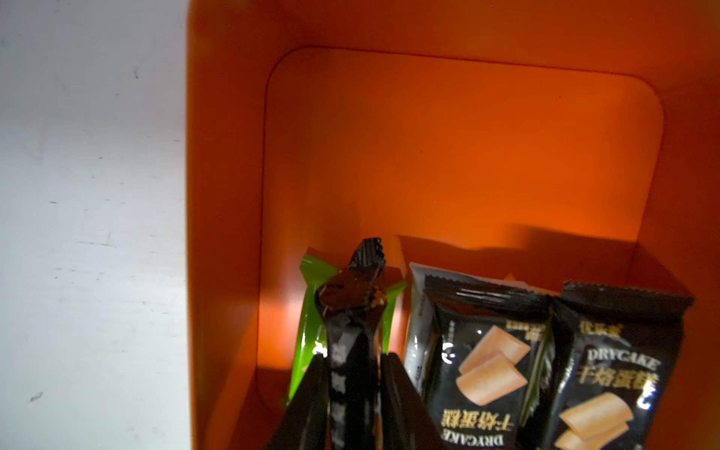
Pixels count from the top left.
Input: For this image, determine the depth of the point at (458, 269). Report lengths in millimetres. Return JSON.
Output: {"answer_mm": 129}
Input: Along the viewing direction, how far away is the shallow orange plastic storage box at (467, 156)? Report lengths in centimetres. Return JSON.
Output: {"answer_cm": 12.1}
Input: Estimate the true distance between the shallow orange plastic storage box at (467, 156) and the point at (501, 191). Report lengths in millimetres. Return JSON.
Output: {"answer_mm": 23}
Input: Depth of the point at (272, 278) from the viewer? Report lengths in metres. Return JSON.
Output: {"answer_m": 0.132}
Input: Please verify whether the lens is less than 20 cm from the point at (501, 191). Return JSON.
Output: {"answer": true}
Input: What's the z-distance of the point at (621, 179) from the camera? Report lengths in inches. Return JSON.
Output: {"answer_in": 4.7}
